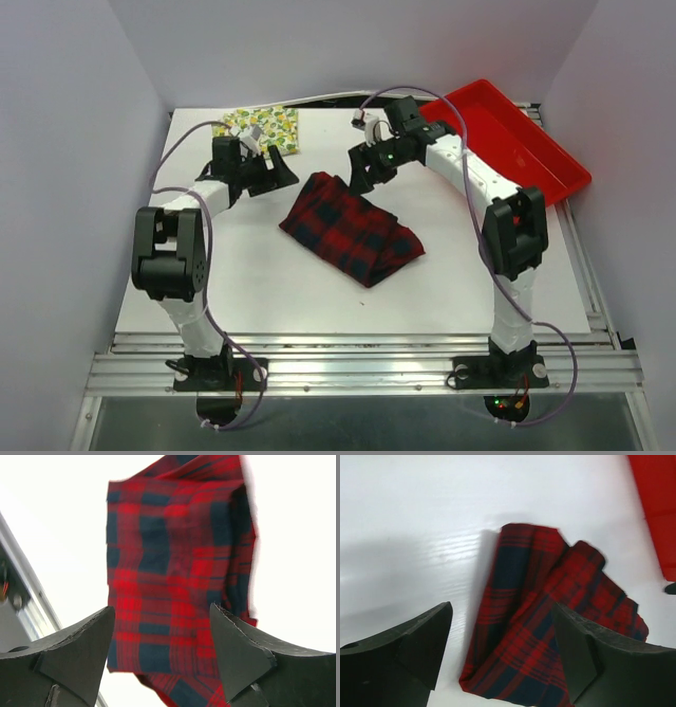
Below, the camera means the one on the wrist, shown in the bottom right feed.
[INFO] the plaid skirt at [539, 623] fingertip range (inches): 3.2
